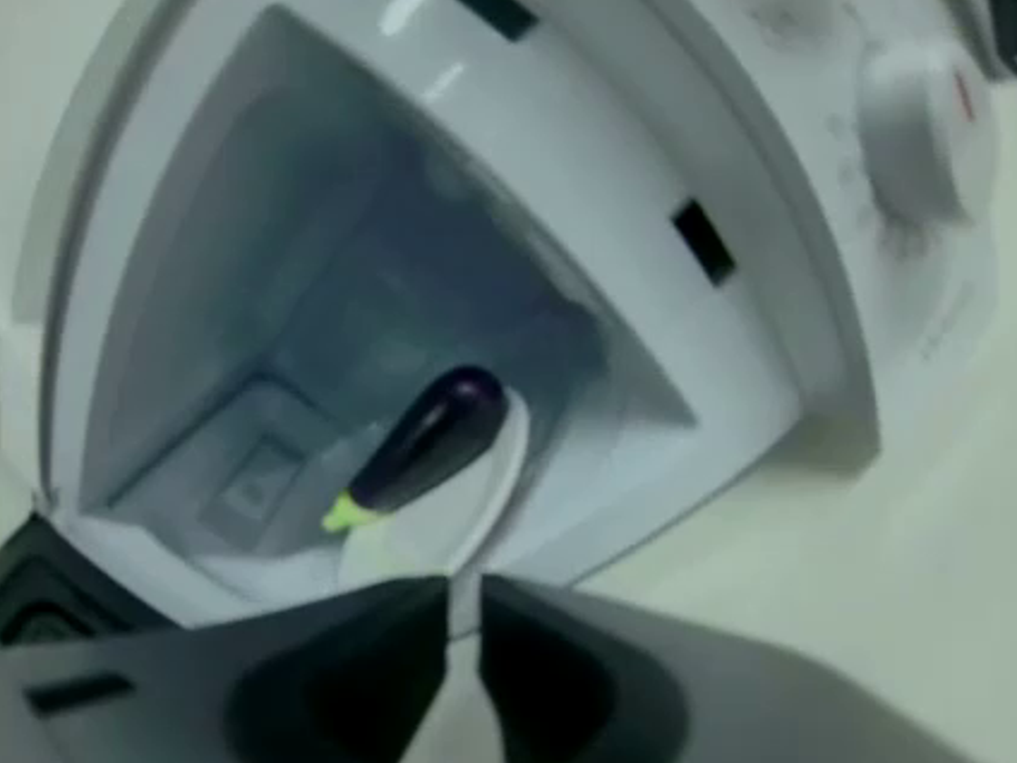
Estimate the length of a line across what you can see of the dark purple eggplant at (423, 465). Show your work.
Actual span ≈ 4.0 cm
Opposite edges: (390, 432), (441, 483)
Span in the image = sqrt((441 - 390)^2 + (483 - 432)^2) = 72 px
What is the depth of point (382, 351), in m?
0.38
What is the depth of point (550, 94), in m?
0.07
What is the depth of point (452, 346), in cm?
37.1
